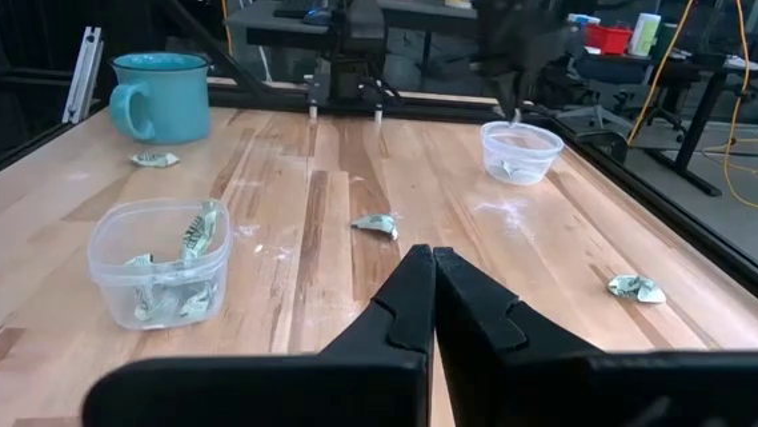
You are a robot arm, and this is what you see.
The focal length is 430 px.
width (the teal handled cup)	11 cm.
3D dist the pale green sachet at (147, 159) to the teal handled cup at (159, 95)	8 cm.
